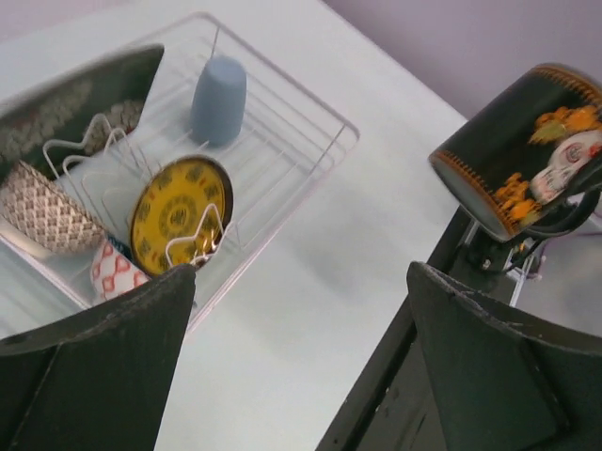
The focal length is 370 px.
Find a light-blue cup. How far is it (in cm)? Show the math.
Pixel: (220, 94)
Opposite edges: (211, 146), (226, 57)
Size in the image = √((226 − 211)² + (146 − 57)²) = 90 px
Real size ≈ 12.9 cm
Depth = focal length × real size ÷ size in the image = 370 × 12.9 ÷ 90 = 53.0 cm
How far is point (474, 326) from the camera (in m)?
0.090
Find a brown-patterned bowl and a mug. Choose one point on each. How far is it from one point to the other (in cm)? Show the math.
Brown-patterned bowl: at (40, 210), depth ≈ 33.2 cm
Mug: at (528, 154), depth ≈ 27.8 cm
Offset across the image ≈ 41.3 cm
Depth offset = 33.2 − 27.8 = 5.4 cm
Total distance = √(offset across the image² + depth offset²) = √(41.3² + 5.4²) = 41.7 cm
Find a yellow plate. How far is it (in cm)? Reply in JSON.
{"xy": [174, 201], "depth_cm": 41.5}
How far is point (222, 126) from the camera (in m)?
0.528
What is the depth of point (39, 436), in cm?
6.8
